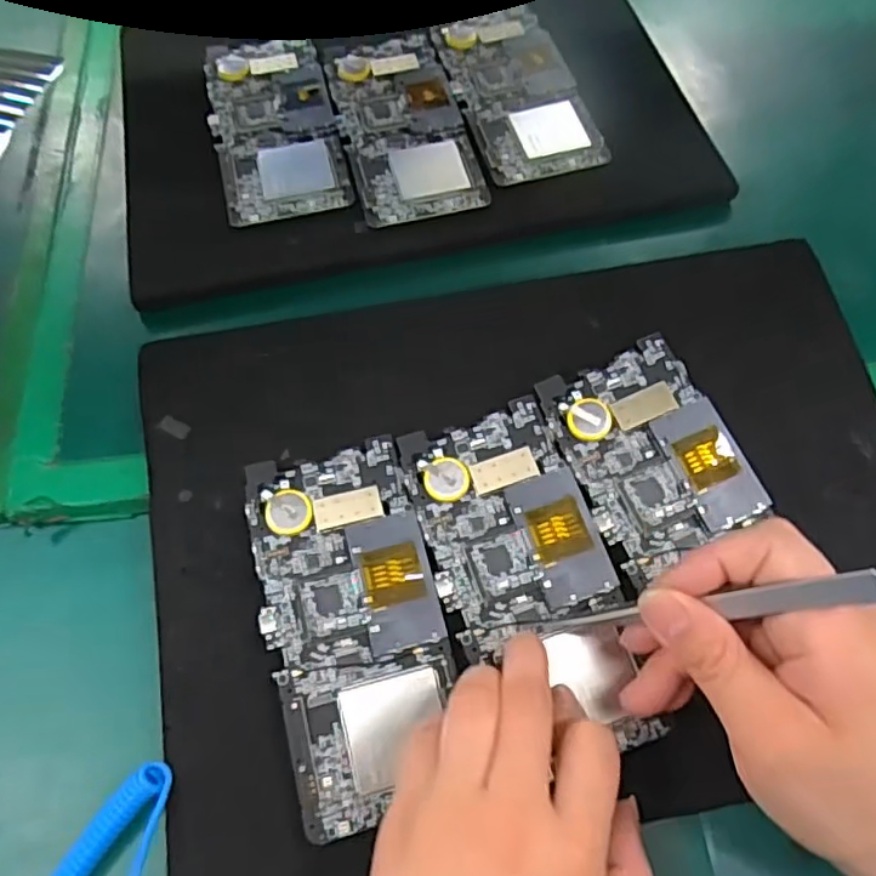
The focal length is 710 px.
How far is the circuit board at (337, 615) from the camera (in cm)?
30.0
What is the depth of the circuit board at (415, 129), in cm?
42.6
